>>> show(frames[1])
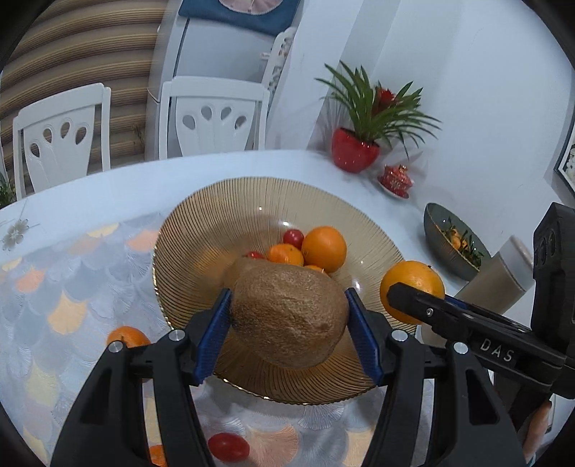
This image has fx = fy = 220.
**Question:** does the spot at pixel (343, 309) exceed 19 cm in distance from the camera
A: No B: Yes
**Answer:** A

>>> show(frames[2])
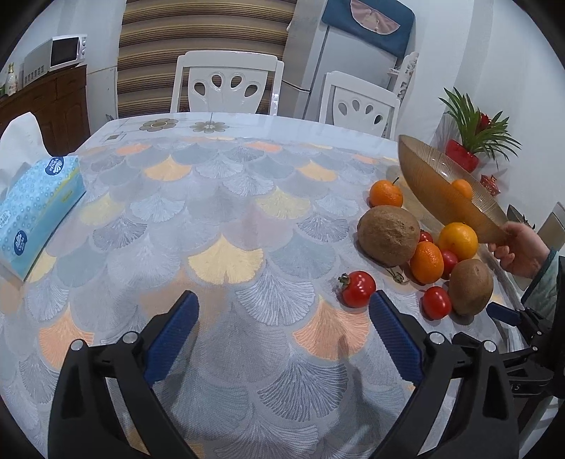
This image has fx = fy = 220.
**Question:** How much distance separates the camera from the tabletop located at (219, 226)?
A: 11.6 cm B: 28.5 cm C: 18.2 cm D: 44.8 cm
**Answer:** C

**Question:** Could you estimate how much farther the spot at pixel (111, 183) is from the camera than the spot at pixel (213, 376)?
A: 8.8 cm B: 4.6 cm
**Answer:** A

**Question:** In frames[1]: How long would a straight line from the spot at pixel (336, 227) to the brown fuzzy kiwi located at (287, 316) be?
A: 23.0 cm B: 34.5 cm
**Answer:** A

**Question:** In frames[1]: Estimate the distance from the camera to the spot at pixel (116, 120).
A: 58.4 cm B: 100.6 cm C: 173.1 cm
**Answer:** B

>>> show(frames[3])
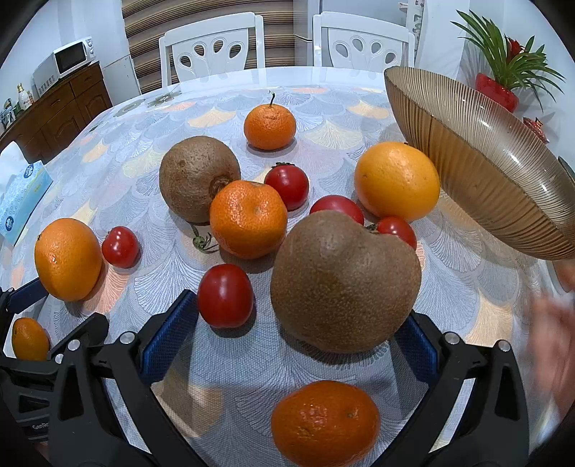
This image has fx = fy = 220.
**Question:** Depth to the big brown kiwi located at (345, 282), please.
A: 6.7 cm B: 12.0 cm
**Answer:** A

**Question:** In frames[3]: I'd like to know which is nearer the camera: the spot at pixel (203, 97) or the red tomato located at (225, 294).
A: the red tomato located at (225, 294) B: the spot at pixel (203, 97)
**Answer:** A

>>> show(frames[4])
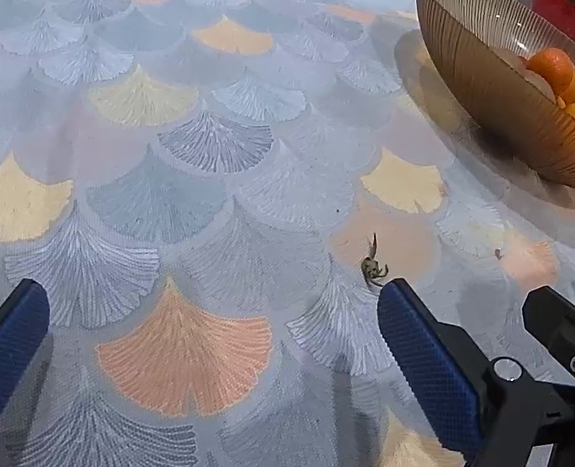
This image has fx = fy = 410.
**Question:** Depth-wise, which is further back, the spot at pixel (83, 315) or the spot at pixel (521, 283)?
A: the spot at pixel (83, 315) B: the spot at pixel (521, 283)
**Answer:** B

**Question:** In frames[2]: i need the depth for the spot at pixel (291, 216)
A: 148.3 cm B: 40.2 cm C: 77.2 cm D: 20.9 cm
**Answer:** D

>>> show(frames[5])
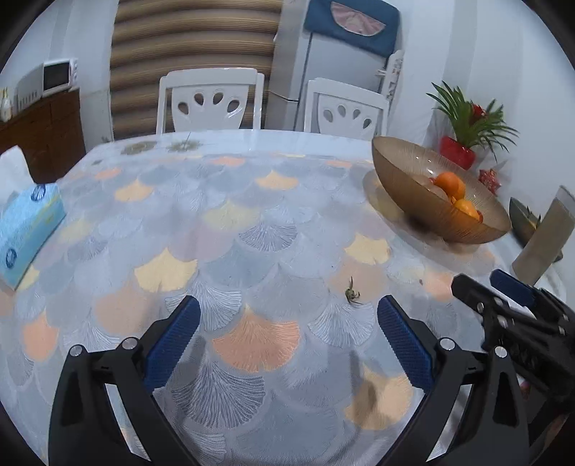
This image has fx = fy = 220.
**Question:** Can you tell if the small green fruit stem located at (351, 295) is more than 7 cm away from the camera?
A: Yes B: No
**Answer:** A

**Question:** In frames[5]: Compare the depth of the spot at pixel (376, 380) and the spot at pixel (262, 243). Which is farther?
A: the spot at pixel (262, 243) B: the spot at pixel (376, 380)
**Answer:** A

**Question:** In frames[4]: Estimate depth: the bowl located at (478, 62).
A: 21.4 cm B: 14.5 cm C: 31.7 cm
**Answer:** A

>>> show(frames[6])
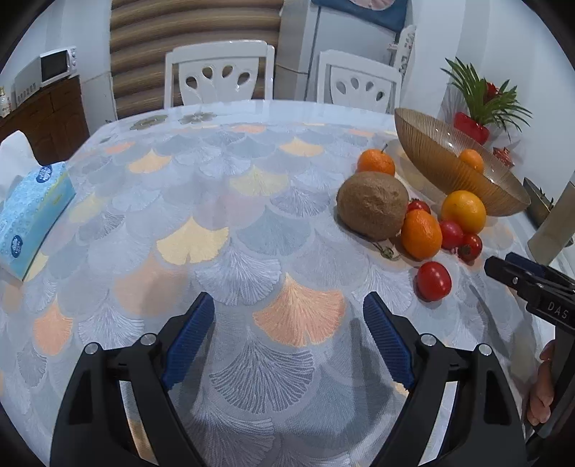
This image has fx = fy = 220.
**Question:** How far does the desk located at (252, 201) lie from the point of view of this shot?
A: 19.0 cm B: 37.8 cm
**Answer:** A

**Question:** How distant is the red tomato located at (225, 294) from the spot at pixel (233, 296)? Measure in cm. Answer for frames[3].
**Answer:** 0.4 cm.

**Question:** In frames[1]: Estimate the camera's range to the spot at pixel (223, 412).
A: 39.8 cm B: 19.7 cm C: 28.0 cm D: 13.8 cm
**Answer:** D

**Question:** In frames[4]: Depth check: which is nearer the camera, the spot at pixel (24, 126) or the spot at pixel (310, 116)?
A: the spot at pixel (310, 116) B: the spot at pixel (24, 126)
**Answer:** B

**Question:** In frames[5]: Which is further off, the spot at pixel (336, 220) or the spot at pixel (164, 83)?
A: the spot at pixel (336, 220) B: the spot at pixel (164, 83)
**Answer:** B

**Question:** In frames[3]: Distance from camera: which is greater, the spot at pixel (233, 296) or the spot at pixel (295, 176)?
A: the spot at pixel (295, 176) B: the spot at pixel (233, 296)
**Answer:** A

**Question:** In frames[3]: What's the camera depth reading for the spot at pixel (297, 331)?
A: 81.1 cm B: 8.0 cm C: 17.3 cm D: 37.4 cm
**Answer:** B

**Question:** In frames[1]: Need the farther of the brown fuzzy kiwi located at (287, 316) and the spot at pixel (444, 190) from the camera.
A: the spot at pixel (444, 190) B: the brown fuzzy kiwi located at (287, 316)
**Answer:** A

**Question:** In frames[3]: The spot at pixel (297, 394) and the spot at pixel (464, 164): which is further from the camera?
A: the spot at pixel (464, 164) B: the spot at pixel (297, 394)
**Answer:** A

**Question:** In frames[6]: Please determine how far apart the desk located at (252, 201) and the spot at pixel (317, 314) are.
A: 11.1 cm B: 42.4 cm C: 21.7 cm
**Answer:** A

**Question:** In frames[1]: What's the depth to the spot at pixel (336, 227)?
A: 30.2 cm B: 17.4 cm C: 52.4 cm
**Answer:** A

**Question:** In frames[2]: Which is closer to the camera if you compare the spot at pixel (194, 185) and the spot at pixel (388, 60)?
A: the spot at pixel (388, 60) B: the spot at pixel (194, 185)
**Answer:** B

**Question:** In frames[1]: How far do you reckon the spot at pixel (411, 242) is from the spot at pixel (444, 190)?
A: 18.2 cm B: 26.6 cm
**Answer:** B

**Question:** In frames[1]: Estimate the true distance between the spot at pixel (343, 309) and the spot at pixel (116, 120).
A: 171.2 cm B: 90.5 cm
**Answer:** A

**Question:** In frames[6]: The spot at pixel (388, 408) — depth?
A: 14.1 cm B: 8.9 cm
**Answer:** B

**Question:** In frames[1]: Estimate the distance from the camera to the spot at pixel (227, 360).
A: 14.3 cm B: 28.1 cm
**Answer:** A

